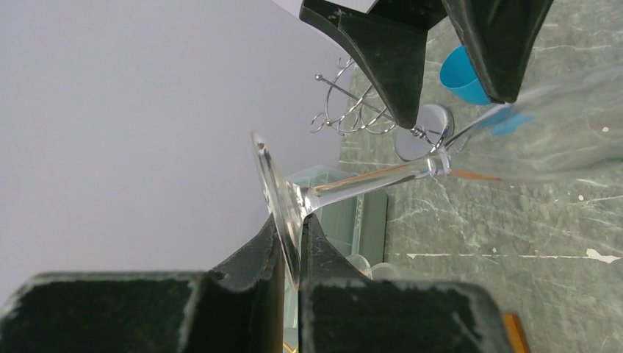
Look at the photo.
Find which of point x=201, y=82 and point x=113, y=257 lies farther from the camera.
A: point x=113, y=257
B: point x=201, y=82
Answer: B: point x=201, y=82
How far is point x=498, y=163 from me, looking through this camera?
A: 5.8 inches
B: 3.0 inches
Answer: A: 5.8 inches
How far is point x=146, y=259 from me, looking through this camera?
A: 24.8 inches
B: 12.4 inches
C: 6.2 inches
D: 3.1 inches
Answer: A: 24.8 inches
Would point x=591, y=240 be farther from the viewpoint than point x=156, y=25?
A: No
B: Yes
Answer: A: No
